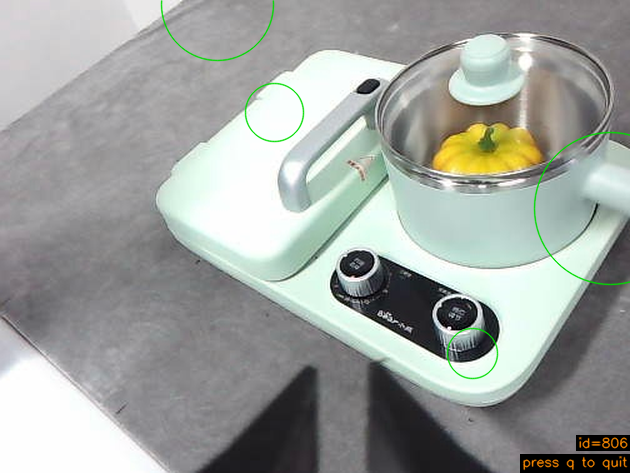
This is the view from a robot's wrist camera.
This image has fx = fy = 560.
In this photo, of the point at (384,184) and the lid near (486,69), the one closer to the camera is the lid near (486,69).
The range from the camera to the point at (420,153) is 43 cm.
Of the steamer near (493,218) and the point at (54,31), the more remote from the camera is the point at (54,31).
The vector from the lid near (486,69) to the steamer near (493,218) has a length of 10 cm.
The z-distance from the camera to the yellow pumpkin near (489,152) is 41 cm.
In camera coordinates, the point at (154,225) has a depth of 63 cm.
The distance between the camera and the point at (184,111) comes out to 77 cm.
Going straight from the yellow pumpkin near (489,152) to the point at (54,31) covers 139 cm.
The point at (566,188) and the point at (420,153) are 12 cm apart.
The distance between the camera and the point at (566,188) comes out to 35 cm.
